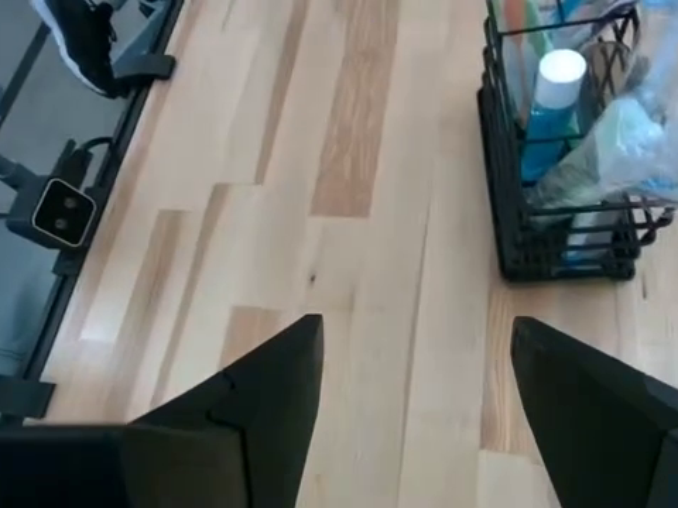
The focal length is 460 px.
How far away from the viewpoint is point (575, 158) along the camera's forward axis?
162 millimetres

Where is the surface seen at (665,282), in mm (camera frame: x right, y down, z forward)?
(201, 18, 264)

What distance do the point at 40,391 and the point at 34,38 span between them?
6.967 feet

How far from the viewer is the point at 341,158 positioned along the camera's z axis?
0.361 m

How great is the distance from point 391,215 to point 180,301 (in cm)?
17.0

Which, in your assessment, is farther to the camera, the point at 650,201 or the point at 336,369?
the point at 336,369

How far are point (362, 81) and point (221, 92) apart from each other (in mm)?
131

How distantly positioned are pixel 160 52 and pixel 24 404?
33.0 centimetres

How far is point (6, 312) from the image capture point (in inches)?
24.85

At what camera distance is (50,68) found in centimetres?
183.8

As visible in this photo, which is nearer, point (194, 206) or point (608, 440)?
point (608, 440)

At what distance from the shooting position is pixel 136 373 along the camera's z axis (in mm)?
337

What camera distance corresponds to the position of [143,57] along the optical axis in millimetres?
455

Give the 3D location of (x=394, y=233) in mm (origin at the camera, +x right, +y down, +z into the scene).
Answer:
(40, -15, 325)

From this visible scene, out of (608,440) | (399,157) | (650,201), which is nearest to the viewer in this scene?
(608,440)

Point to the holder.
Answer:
[561,243]

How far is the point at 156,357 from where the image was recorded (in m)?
0.338

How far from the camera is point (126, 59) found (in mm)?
463
